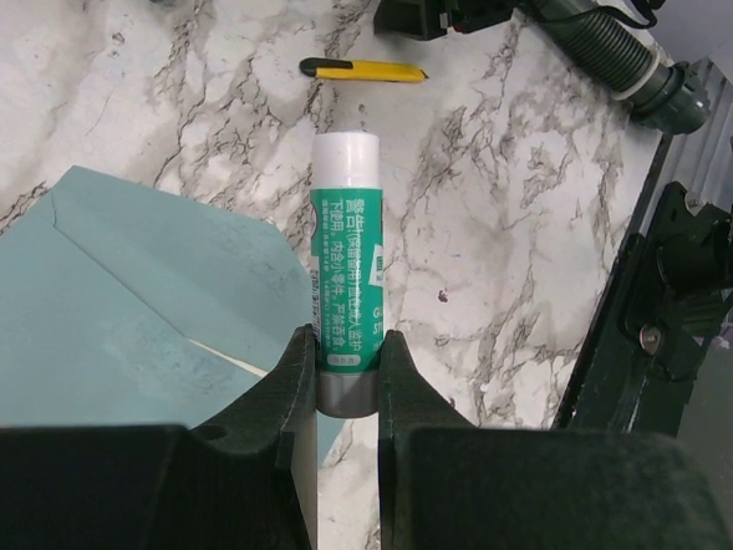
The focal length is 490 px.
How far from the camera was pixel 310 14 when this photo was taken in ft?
1.219

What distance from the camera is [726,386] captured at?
0.495 m

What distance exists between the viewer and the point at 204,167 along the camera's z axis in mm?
314

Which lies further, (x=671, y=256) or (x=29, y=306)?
(x=671, y=256)

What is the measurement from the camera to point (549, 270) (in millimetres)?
425

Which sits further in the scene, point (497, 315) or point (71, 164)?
point (497, 315)

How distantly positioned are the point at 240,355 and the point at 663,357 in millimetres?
394

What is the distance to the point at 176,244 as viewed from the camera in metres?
0.294

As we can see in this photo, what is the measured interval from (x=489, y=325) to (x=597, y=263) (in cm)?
14.8

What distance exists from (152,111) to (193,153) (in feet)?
0.115

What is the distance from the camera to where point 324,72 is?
1.177 ft

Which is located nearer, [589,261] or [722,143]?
[589,261]

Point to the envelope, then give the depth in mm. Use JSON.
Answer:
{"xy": [125, 301], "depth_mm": 278}

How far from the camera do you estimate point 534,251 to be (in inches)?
16.63

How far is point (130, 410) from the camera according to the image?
0.880 ft

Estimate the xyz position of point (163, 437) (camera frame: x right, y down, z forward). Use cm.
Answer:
(-1.4, 1.1, 3.3)

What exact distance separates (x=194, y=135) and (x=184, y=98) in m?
0.025

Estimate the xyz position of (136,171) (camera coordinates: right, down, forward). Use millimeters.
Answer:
(-138, -63, 296)
